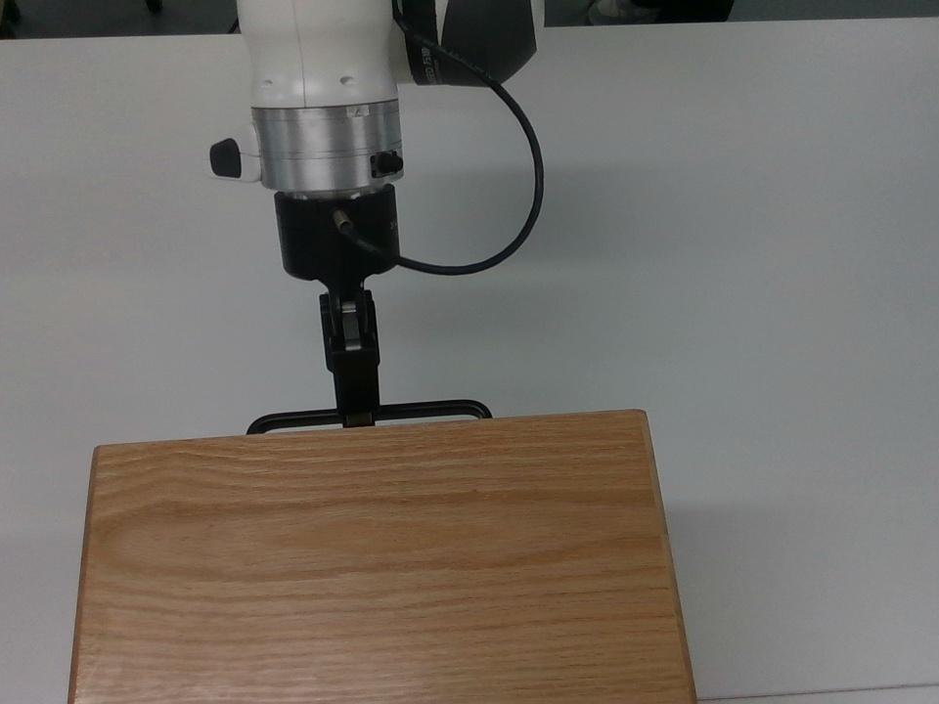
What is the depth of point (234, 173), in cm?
54.5
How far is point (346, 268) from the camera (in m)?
0.524
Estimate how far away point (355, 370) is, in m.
0.530
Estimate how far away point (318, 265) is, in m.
0.524
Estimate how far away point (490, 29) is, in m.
0.542
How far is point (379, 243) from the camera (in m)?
0.530
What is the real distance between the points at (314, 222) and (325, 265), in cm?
2.6
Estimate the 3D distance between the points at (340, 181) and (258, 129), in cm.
5.9
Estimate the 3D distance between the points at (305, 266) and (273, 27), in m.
0.135
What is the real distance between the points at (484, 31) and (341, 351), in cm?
21.9
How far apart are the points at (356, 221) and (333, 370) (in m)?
0.100
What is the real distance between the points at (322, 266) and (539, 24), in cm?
21.4
